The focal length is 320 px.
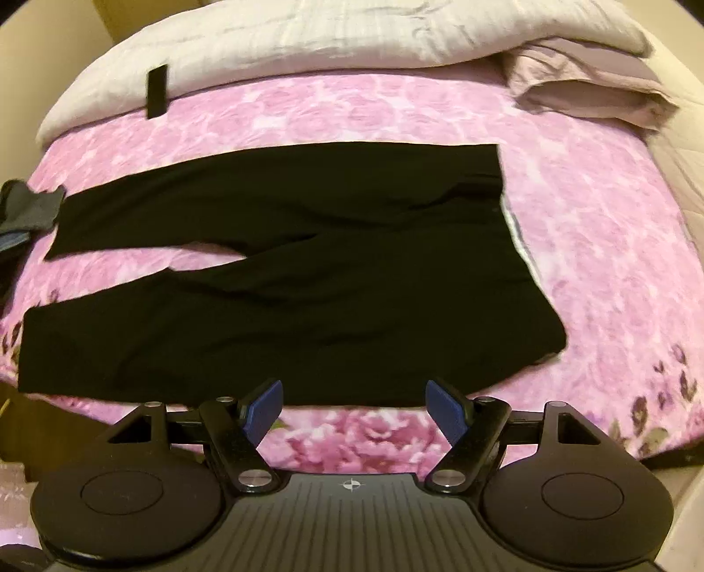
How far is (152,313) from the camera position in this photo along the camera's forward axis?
0.42 meters

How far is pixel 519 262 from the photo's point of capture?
40.5cm

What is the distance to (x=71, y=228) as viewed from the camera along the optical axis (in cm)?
50.0

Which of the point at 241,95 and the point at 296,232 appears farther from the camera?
the point at 241,95

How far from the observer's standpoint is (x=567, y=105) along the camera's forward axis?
0.53m

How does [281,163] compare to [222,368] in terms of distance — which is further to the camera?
[281,163]

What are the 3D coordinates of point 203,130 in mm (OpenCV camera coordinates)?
(-299, -368, 581)

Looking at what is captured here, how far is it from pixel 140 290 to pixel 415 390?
422 millimetres

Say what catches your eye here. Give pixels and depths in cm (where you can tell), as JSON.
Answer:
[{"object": "folded mauve cloth", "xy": [585, 83]}, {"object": "rolled pale quilt", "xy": [330, 39], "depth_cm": 55.6}, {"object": "pink flowered bedspread", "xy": [593, 219], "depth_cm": 44.0}]

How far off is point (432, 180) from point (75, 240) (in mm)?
684

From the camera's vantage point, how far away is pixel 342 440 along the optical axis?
355mm

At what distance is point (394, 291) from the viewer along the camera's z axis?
413mm

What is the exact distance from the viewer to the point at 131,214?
1.622 feet

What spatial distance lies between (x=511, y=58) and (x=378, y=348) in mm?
721

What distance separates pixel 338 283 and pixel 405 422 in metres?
0.19

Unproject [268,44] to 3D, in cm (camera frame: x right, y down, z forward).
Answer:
(-17.6, -60.1, 57.0)

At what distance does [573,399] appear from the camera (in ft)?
1.15

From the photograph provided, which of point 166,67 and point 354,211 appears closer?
point 354,211
